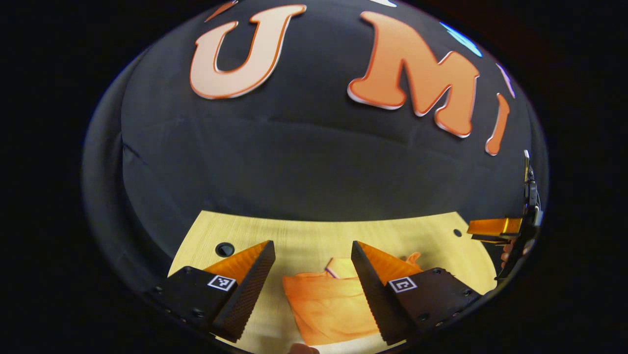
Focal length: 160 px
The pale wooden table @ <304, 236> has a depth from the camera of 0.416 m.
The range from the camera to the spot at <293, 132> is 0.308 m.
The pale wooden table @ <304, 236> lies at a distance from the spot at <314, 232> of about 0.033 m.
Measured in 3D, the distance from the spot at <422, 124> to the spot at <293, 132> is 0.302 m.
